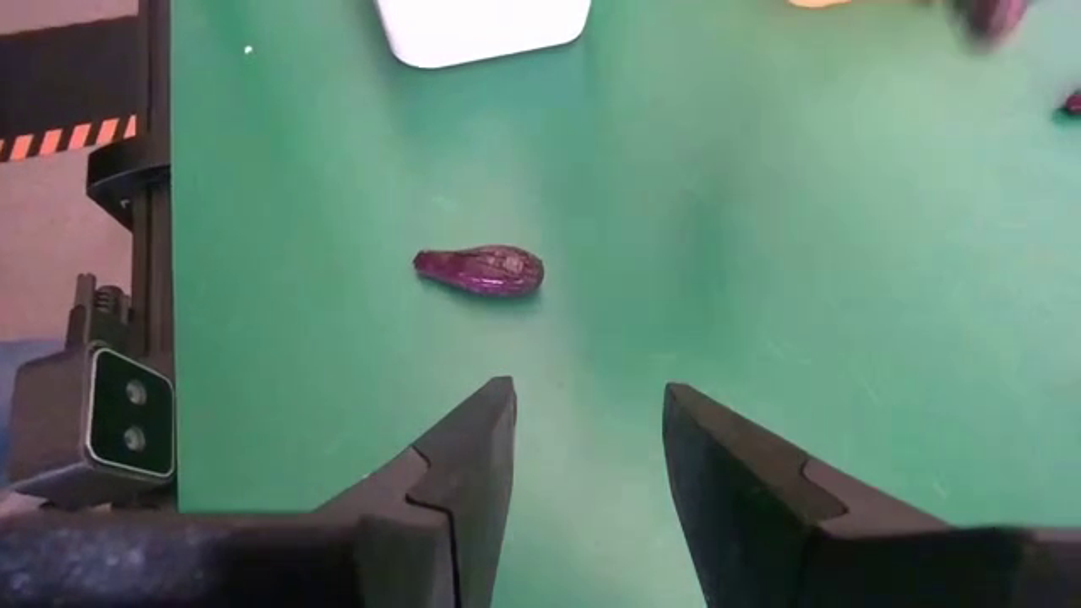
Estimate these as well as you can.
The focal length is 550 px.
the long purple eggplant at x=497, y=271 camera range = 24.9 centimetres.
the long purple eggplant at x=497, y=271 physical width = 2.1 centimetres.
